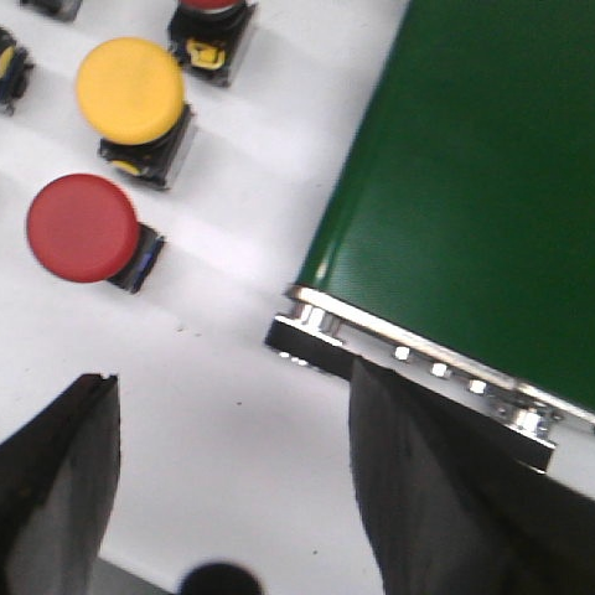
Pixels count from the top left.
Not the length, the width: how wide is the red button @ <83, 228>, in cm? Leave out the unit.
3.8
Between the red button @ <83, 228> and the yellow button @ <129, 91>, what's the distance, in cm? Leave out the unit.
5.1
